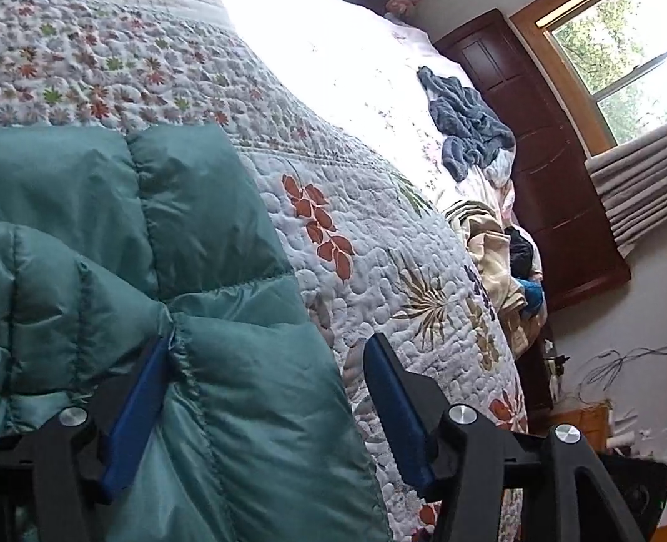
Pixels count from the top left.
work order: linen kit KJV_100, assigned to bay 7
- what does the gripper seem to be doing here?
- handling or folding puffy bedding
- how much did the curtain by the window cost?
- can't tell from the photo
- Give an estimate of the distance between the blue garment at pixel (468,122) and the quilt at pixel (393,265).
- 1.58 meters
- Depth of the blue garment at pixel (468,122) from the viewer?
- 1.66 meters
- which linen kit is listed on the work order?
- KJV_100
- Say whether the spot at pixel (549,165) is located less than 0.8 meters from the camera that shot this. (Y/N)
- N
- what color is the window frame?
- light brown, like wood
